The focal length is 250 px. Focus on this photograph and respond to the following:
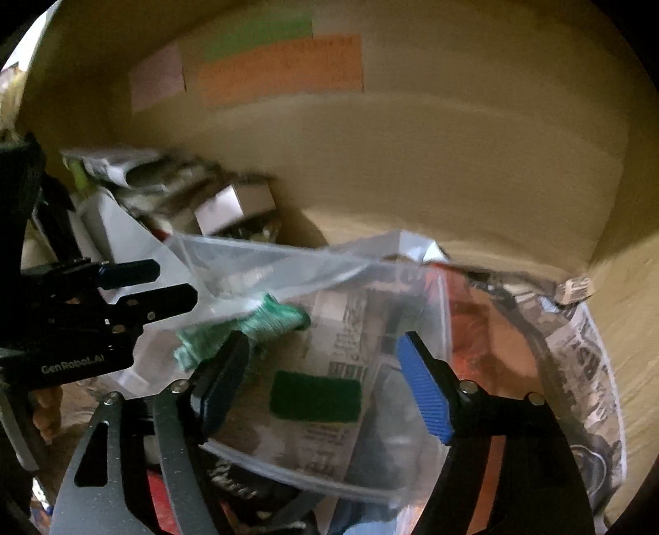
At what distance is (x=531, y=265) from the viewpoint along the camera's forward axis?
0.237m

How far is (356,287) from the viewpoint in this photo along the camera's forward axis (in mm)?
269

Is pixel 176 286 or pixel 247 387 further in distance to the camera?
pixel 247 387

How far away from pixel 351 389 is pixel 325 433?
0.142 ft

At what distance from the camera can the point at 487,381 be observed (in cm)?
17.5

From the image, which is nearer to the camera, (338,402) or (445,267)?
(338,402)

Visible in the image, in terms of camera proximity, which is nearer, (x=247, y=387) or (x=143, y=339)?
(x=247, y=387)

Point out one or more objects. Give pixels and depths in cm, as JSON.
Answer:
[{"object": "dark green sponge", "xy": [316, 396], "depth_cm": 15.6}, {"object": "bag", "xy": [473, 315], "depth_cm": 23.6}, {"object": "cloth", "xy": [255, 325], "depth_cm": 20.3}]

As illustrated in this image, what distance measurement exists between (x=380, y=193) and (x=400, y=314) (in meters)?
0.131

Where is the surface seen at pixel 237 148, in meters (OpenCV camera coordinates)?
(-0.109, -0.158, 0.283)

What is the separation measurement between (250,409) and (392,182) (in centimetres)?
25.4

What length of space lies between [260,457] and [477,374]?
19.1cm

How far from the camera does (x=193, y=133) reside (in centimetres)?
28.4

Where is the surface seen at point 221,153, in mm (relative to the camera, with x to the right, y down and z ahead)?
(-136, -160, 295)

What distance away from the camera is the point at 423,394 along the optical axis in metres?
0.084

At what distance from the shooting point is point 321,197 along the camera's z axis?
29.4cm

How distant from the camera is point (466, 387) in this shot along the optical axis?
0.071 m

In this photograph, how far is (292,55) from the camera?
0.188 meters
